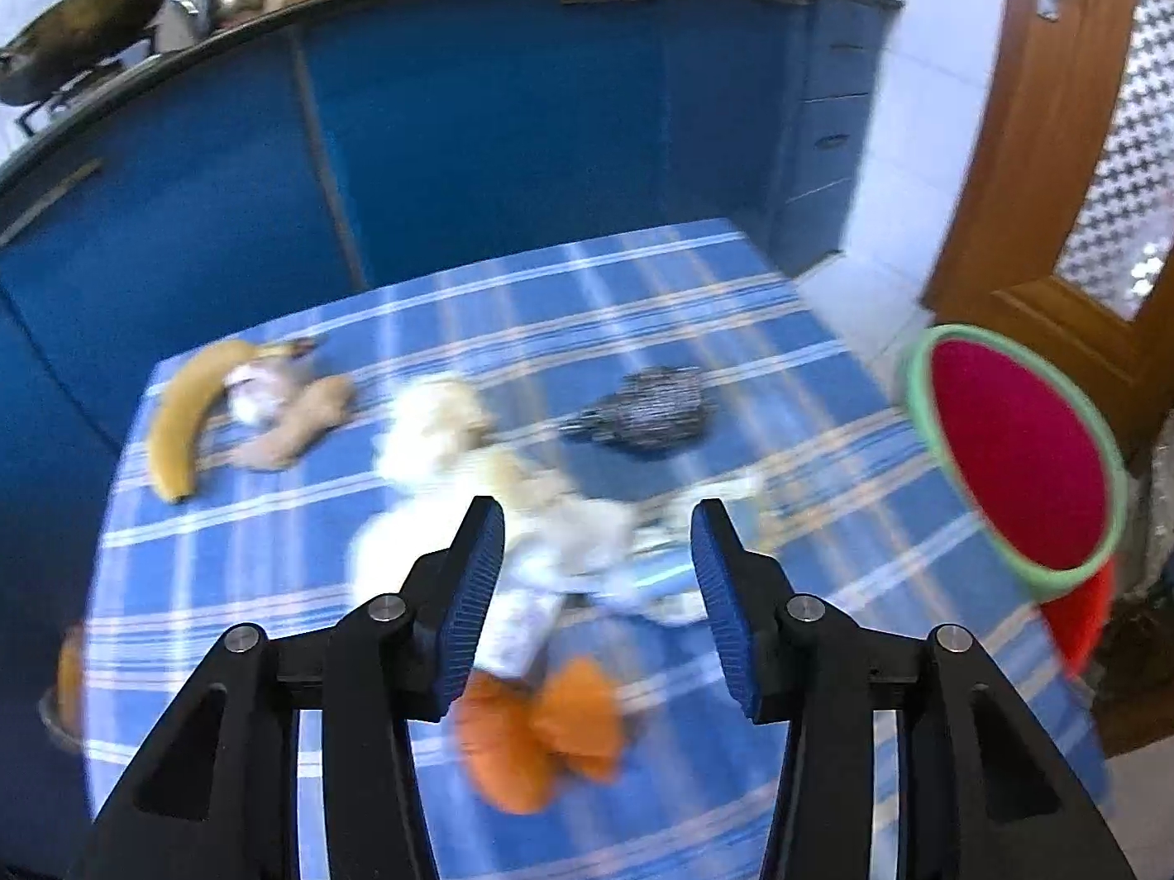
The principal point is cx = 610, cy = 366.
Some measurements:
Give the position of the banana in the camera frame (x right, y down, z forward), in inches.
[-11.5, 0.9, 10.7]
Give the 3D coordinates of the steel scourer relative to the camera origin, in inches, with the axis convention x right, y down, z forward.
[0.8, 0.7, 10.0]
